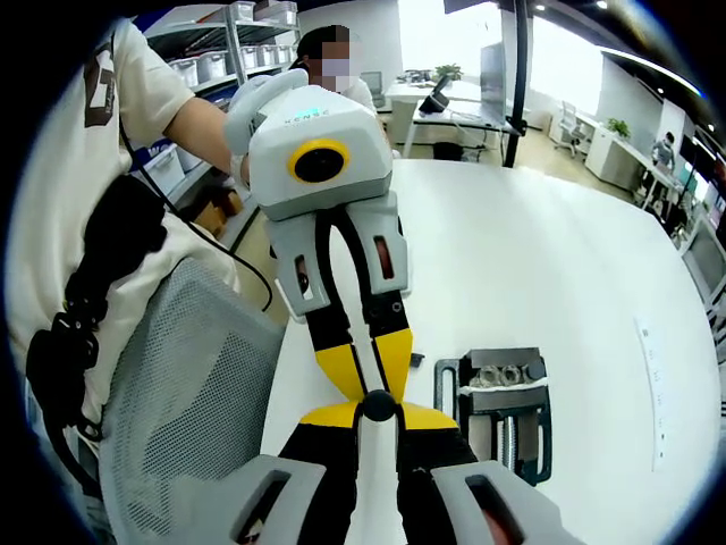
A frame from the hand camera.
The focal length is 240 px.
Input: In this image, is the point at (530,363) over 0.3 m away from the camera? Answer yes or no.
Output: No.
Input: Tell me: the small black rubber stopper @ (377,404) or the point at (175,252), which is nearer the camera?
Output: The small black rubber stopper @ (377,404).
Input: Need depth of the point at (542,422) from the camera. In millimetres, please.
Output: 185 mm.
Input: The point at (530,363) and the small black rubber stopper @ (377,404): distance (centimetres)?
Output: 15.2 cm.
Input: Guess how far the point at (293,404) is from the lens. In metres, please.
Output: 0.235 m.
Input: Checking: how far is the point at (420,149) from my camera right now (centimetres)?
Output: 225.6 cm.
